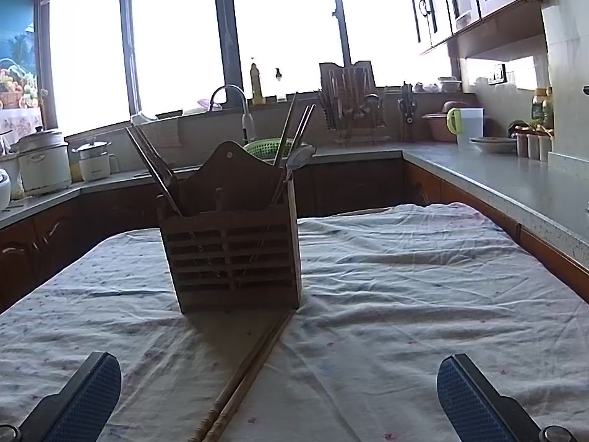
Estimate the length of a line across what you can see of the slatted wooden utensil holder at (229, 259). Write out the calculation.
Real size ≈ 14.6 cm
Opposite edges: (167, 256), (298, 244)
Apparent size = √((298 − 167)² + (256 − 244)²) = 132 px
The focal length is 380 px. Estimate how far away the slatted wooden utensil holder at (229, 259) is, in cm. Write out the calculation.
Depth = focal length × real size ÷ apparent size = 380 × 14.6 ÷ 132 = 42.0 cm
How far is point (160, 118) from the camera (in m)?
2.120
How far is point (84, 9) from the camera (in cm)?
197.5
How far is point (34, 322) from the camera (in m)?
0.432
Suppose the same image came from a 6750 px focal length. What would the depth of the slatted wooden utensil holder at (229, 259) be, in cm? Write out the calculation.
Depth = focal length × real size ÷ apparent size = 6750 × 14.6 ÷ 132 = 746.6 cm
